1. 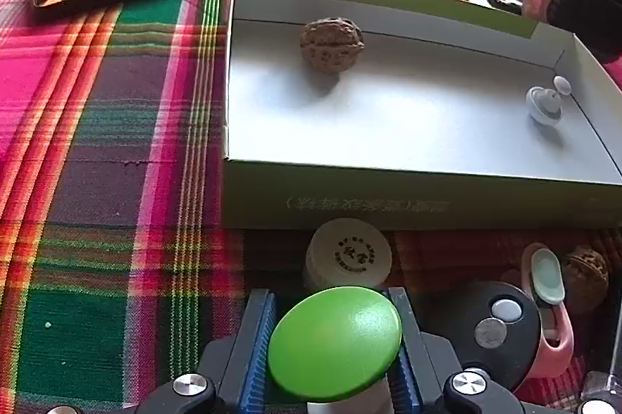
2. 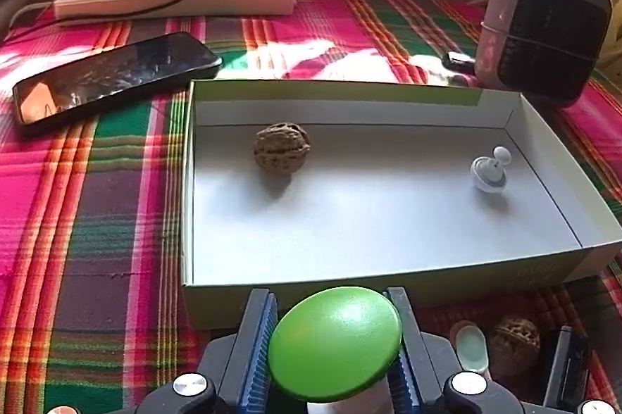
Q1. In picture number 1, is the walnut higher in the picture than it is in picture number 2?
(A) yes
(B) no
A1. A

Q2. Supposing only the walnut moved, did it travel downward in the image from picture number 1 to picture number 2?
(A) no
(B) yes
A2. B

